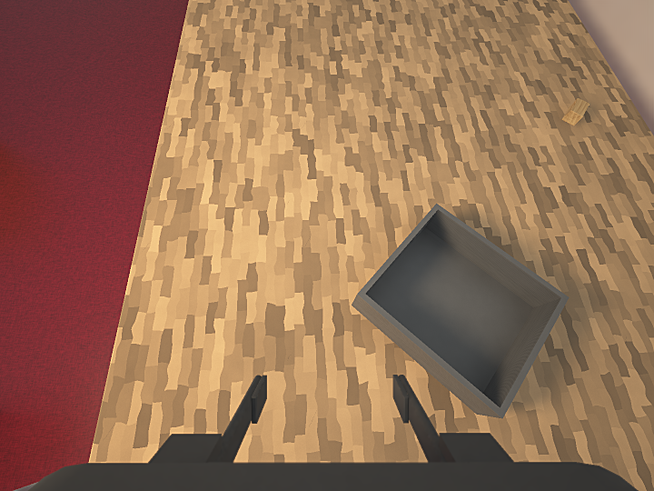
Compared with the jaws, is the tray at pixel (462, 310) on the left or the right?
right
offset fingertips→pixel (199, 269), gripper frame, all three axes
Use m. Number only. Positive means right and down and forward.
[-0.150, -0.028, 0.231]
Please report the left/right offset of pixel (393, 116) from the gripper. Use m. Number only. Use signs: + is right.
0.099
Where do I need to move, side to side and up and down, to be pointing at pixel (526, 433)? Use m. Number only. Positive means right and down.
[0.195, 0.130]
